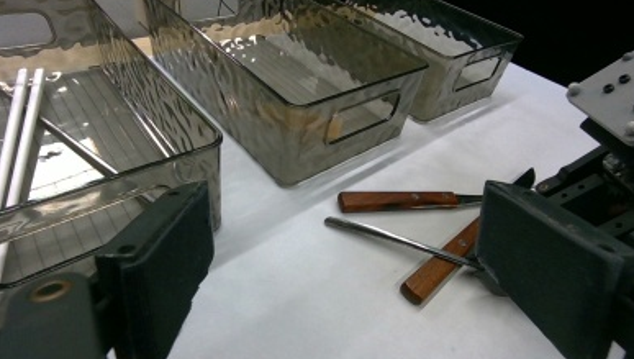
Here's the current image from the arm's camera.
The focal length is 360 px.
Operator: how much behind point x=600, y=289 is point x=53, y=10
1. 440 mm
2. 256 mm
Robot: 2.
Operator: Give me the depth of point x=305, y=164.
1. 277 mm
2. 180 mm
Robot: 1.
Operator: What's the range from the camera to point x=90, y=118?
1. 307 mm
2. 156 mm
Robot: 1.
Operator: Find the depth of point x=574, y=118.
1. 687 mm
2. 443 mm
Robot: 2.
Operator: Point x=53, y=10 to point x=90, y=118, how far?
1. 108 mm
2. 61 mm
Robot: 1.
